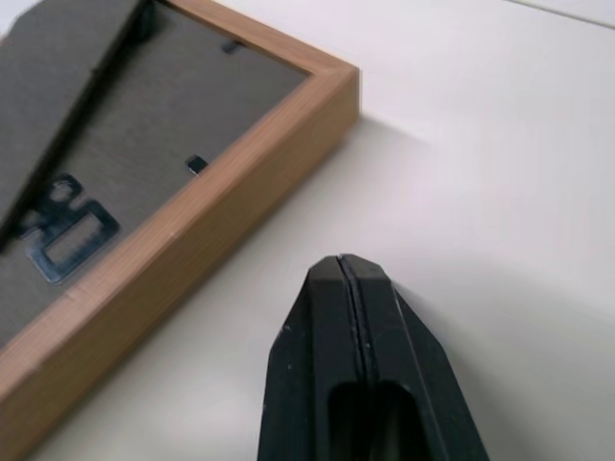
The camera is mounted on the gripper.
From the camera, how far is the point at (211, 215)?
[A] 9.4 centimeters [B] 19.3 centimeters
[A]
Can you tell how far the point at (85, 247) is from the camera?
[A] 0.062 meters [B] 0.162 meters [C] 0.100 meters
[C]
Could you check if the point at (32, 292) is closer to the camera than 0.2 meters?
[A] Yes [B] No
[A]
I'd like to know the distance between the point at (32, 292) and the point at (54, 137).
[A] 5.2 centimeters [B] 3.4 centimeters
[A]
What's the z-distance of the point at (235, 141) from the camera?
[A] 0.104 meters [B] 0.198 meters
[A]
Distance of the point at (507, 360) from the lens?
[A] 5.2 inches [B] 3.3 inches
[B]
